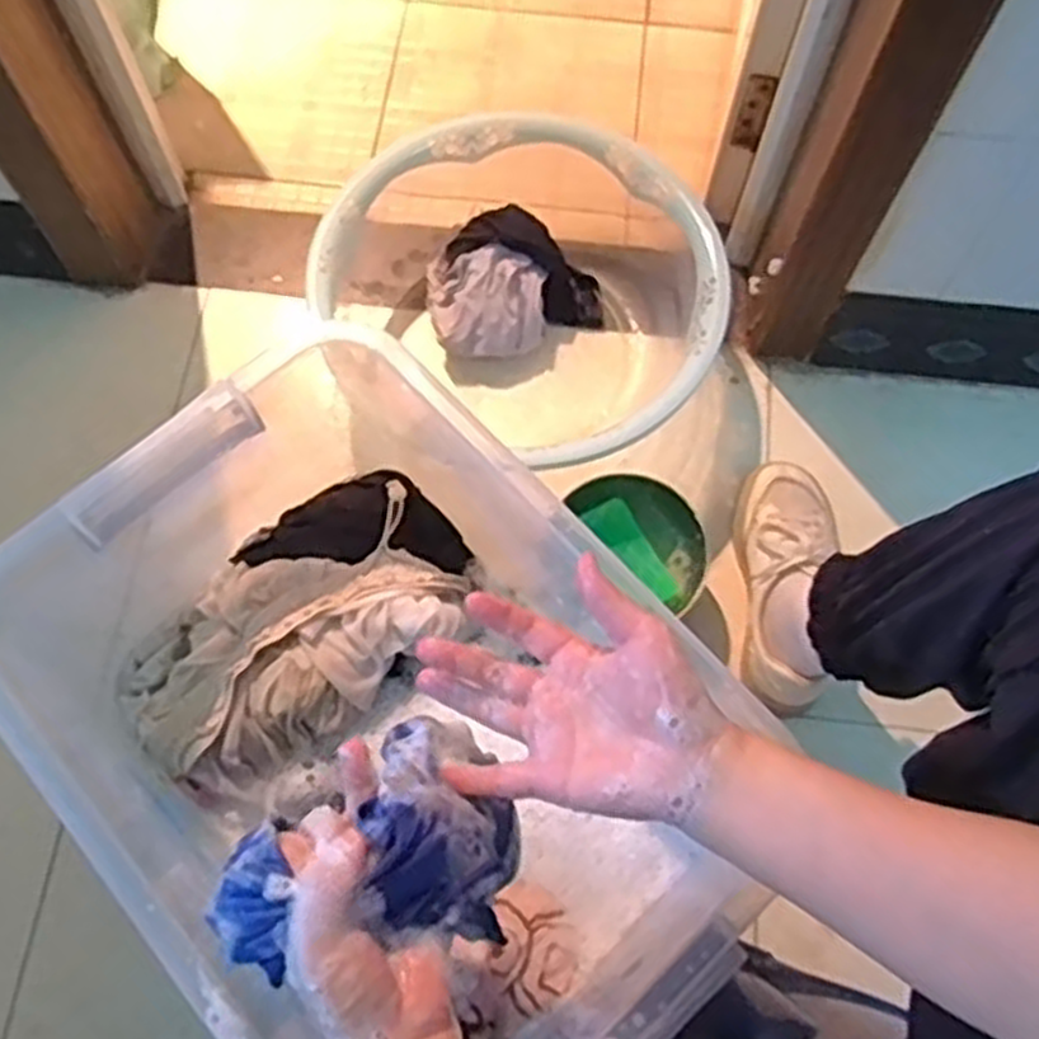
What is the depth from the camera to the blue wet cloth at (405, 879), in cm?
48.5
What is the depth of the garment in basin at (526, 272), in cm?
100.7
